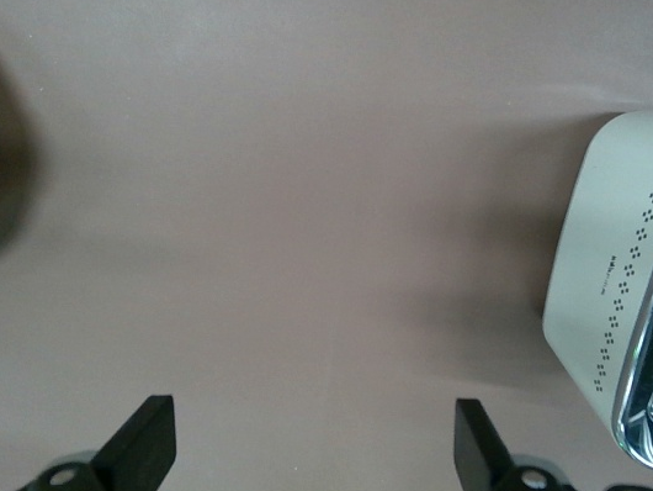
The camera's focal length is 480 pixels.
Measured from the camera, the spot at [290, 255] is 496 millimeters away.
Along the camera's viewing axis, the spot at [458, 136] is 443 millimeters out.
The direct distance between the spot at [449, 14] and the spot at [290, 255] works out to 274 millimeters.
The spot at [609, 255] lies at roughly 352 millimeters from the camera.
The camera sees the spot at [96, 320] at a depth of 543 millimeters.
